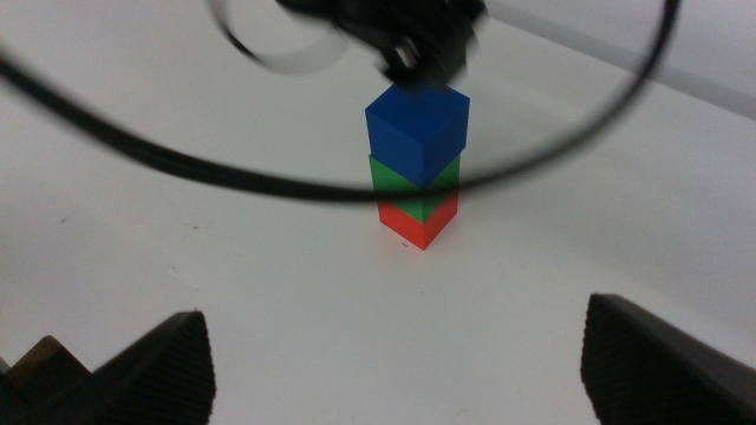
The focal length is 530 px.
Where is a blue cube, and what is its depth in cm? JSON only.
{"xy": [418, 117], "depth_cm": 34.9}
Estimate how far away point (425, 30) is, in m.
0.25
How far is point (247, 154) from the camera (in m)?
0.52
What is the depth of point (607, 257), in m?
0.44
